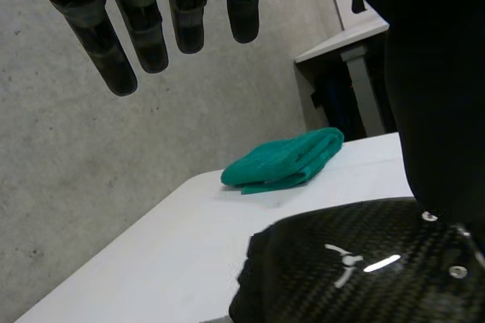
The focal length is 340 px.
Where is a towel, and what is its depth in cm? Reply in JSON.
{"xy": [279, 165], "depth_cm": 58.1}
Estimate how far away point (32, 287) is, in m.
0.59
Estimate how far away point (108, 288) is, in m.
0.53
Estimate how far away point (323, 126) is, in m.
1.90
